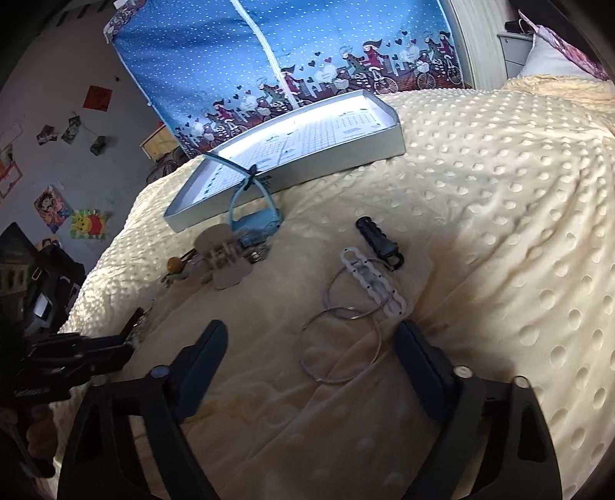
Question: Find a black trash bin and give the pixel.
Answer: not visible

